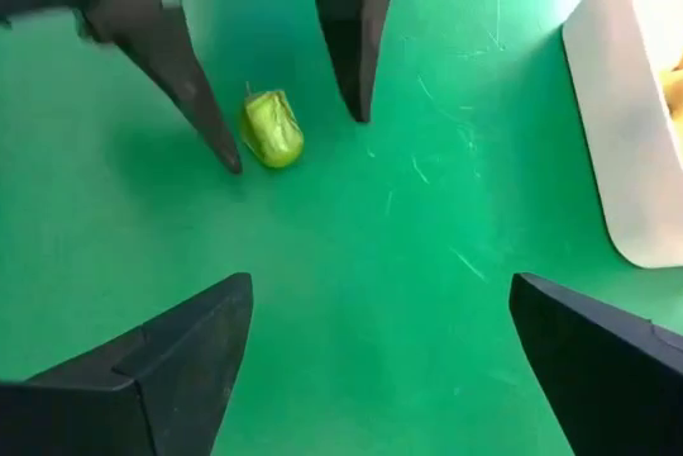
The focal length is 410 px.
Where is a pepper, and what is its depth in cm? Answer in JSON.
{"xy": [272, 129], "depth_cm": 19.1}
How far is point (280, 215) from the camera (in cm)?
20.7
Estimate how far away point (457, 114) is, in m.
0.243
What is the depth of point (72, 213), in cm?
18.7
